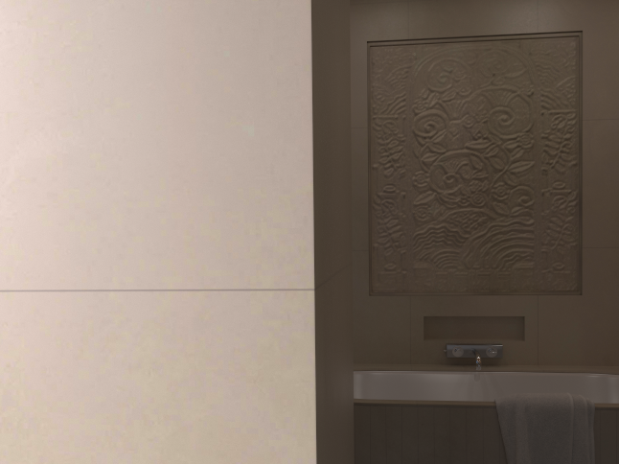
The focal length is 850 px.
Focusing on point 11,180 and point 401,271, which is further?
point 401,271

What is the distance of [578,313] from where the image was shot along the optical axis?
4.39 m

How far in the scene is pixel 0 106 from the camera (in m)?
0.87

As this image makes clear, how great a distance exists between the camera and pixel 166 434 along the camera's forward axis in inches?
33.4

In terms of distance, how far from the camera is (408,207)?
14.8ft

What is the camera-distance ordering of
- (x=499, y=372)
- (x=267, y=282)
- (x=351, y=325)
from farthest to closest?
(x=499, y=372) → (x=351, y=325) → (x=267, y=282)

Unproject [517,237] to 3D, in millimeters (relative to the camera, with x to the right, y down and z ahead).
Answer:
(1067, 30, 4444)

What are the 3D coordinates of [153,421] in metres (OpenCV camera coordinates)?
(-0.16, 0.19, 0.85)

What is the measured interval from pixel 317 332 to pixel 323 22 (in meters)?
0.36

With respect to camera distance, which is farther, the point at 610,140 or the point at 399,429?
the point at 610,140

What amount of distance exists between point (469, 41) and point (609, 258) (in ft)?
4.29

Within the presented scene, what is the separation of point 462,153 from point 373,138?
0.47m

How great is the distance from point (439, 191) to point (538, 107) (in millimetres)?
646

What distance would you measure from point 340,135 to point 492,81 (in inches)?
132

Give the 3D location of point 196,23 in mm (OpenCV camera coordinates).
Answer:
(-112, -206, 845)

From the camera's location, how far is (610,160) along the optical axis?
14.4ft

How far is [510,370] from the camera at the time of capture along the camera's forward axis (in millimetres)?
4272

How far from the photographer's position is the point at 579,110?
441cm

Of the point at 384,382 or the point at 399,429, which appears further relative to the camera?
the point at 384,382

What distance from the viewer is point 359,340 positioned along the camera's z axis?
14.7 ft

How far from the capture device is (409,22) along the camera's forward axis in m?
4.48

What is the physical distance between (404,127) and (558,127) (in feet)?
2.52

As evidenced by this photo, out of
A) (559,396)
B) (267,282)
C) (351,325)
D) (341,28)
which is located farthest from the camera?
(559,396)
